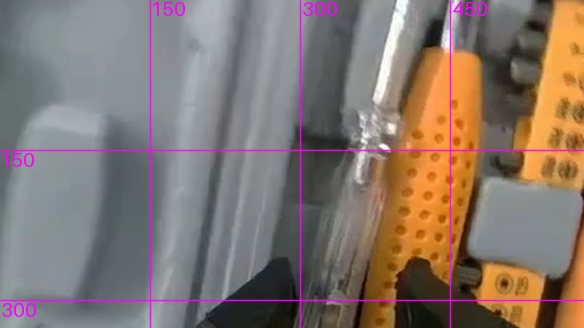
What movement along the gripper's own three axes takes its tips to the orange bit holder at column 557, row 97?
It needs 5.0 centimeters right, 4.1 centimeters up and 1.5 centimeters forward.

